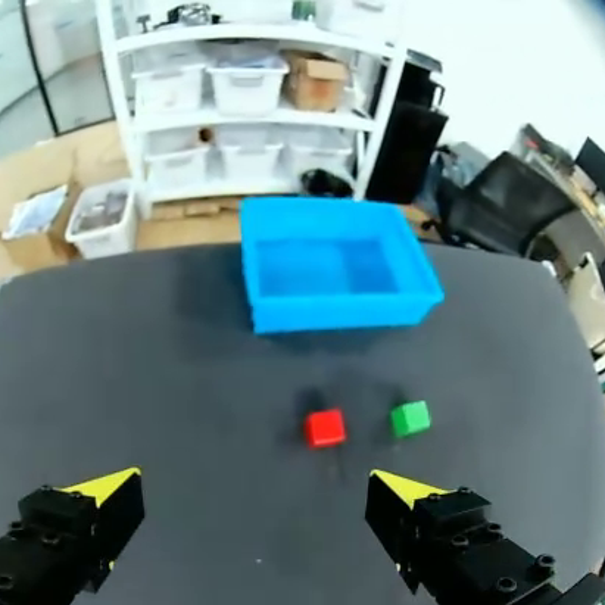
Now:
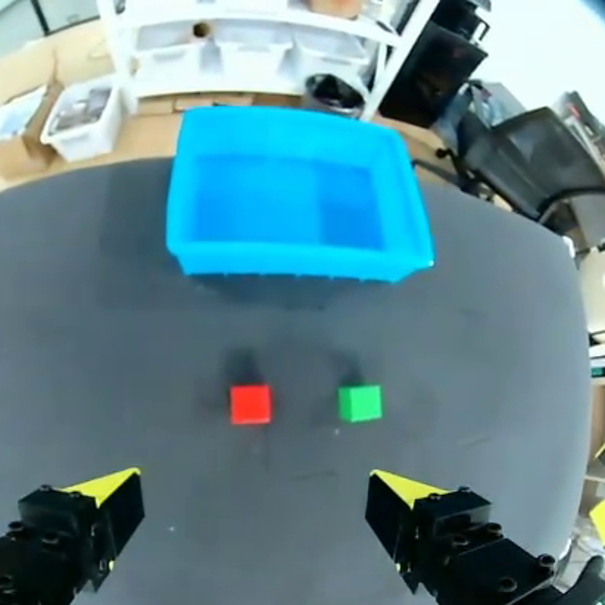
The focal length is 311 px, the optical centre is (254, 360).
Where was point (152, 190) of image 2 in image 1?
[206, 269]
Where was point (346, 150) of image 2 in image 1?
[360, 226]
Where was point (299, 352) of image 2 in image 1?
[354, 387]
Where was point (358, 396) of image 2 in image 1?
[409, 411]
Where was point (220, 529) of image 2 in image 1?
[305, 555]
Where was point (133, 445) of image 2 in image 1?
[217, 481]
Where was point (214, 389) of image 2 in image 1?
[288, 423]
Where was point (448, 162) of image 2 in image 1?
[433, 232]
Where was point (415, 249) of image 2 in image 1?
[427, 288]
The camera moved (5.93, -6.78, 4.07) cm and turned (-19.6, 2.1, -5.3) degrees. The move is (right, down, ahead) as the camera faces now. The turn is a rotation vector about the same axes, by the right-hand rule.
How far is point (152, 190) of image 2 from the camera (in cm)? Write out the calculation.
Same point in image 1: (206, 269)
Lens distortion: too large to triangulate
Depth by eye ≈ 28.8 cm
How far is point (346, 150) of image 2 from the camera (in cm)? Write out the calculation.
Same point in image 1: (360, 226)
Lens distortion: too large to triangulate
Depth by eye ≈ 28.3 cm
